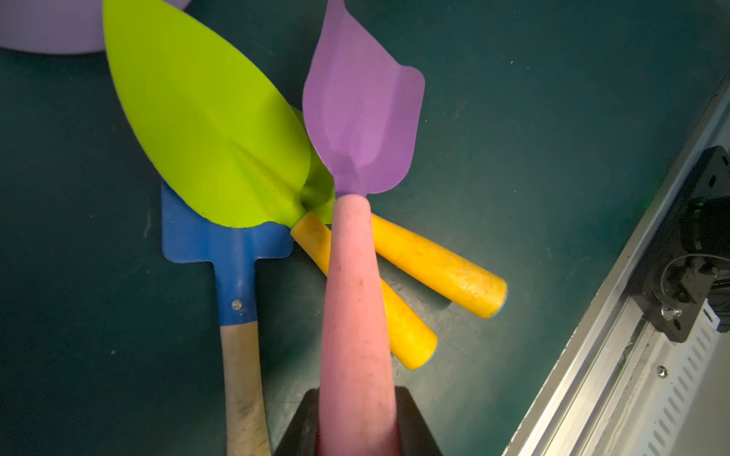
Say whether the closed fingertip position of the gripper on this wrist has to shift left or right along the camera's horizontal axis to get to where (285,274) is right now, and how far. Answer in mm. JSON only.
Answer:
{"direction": "left", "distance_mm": 44}

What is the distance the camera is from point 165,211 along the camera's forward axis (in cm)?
12.7

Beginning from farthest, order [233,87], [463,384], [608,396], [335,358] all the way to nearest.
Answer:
[608,396], [463,384], [233,87], [335,358]

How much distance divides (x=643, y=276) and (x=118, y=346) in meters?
0.379

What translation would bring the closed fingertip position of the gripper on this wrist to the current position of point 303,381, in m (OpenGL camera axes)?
(-0.032, -0.023, -0.050)

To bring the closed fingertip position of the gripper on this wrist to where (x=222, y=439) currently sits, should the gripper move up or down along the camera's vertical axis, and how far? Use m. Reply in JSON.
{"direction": "down", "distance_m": 0.045}

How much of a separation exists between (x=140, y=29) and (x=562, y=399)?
32.5 cm

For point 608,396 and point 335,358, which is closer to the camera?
point 335,358

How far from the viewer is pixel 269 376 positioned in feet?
0.462

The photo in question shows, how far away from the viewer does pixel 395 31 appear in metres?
0.182

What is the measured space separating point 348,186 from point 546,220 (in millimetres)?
176

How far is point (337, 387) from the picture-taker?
74mm

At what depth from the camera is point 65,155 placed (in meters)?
0.125

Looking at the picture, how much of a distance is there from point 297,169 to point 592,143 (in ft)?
0.860

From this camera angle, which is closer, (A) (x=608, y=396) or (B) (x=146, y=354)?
(B) (x=146, y=354)

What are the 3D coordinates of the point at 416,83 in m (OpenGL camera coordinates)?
(0.037, 0.097, -0.167)

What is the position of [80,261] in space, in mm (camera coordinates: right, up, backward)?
(-136, -8, -123)

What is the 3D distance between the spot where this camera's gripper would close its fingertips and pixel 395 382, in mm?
76

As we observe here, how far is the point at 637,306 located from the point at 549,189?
0.131m

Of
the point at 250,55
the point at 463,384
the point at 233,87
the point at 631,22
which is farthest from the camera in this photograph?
the point at 631,22

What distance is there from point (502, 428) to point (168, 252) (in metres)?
0.235

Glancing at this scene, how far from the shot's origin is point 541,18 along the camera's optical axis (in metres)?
0.224

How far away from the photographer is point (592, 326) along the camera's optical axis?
0.691 ft

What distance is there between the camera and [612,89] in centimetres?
24.2

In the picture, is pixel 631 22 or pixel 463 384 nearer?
pixel 463 384

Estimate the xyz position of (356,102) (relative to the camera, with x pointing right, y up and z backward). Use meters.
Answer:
(-0.003, 0.075, -0.146)

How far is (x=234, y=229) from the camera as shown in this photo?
0.133 m
